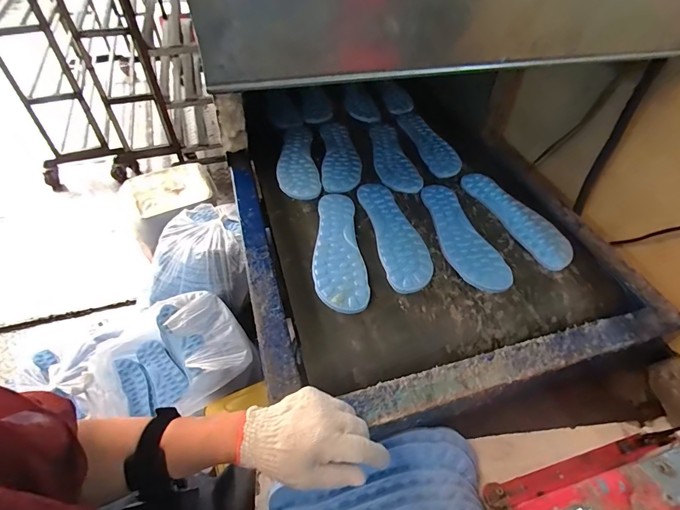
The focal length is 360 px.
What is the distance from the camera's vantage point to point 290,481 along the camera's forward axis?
0.34 meters

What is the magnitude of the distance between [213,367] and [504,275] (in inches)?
23.31

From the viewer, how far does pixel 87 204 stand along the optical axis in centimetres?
167.1

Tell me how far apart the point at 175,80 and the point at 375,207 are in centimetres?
222.5

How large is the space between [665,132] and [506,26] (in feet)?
1.18

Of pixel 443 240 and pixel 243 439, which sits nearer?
pixel 243 439

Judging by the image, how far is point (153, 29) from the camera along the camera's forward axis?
6.041ft

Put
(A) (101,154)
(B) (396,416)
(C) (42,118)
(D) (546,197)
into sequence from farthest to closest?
(A) (101,154), (C) (42,118), (D) (546,197), (B) (396,416)

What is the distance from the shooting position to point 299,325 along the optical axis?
502 millimetres

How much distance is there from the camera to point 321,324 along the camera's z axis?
19.71 inches

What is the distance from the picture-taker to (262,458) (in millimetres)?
350

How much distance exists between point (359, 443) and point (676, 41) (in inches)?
23.00

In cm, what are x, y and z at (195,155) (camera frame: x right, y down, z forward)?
(-68.7, -47.5, 172.6)

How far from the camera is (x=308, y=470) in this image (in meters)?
0.34

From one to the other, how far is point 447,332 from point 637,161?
41.1 centimetres

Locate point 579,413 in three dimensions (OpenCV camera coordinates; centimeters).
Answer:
(34.9, 23.1, 52.9)

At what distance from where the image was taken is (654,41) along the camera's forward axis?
1.384ft

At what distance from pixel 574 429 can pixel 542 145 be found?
514 millimetres

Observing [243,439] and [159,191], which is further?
[159,191]

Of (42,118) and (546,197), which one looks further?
(42,118)

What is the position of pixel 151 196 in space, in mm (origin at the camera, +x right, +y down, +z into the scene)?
(-616, -192, 1183)

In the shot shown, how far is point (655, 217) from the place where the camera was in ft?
1.81

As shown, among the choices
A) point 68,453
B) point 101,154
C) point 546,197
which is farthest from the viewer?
point 101,154
